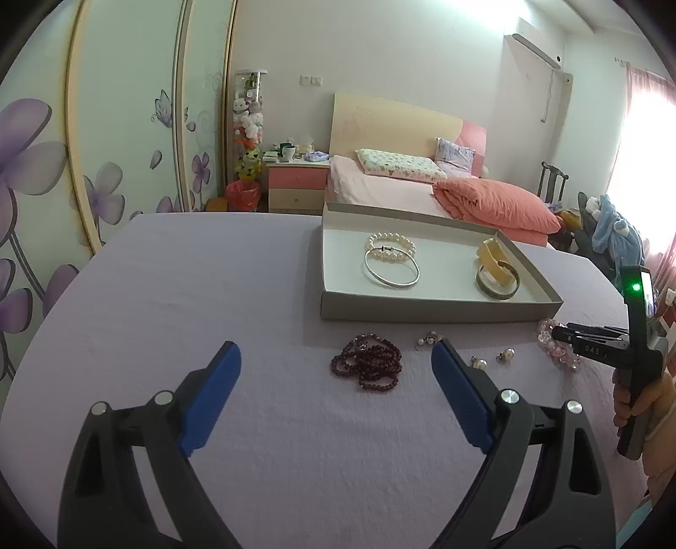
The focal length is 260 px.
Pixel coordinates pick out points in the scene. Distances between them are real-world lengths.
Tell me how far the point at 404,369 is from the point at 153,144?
1.28 metres

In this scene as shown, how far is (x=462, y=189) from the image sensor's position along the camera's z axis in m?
1.23

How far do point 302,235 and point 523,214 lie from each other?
1.30 m

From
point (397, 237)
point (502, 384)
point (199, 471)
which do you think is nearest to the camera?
point (199, 471)

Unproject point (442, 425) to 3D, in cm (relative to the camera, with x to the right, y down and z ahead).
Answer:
(8.1, 11.5, 16.3)

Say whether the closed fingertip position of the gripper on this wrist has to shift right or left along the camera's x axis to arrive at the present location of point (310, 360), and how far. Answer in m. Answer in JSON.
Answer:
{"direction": "left", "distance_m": 0.021}

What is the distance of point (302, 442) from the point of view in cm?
14.7

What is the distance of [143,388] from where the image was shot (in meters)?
0.15

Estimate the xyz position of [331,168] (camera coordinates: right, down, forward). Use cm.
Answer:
(-4.4, -76.9, 175.7)

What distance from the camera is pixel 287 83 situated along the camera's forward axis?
63.35 inches

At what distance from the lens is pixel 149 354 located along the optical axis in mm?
176

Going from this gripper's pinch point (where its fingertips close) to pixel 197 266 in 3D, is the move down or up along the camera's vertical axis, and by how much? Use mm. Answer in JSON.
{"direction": "up", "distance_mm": 46}

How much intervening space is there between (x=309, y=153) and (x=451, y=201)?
3.625 ft

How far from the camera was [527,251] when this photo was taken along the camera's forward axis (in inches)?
17.41

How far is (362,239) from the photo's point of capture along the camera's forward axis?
0.36m

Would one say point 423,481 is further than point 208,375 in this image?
Yes

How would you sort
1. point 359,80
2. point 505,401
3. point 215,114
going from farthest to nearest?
point 359,80 → point 215,114 → point 505,401

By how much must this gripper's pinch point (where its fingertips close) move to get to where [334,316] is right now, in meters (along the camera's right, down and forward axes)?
(-0.002, 0.002, 0.105)

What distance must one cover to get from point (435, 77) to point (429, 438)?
98.12 inches

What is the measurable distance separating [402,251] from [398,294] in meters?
0.08

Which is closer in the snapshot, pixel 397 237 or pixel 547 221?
pixel 397 237

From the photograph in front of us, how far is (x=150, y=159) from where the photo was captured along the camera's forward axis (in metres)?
0.85

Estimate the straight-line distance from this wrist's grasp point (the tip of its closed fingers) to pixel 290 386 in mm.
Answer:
79

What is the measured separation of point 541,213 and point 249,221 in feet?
4.94

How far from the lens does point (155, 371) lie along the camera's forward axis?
0.17 meters

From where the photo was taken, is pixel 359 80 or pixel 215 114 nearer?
pixel 215 114

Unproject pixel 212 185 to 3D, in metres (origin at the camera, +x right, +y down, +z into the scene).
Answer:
(-0.926, -0.672, 1.685)
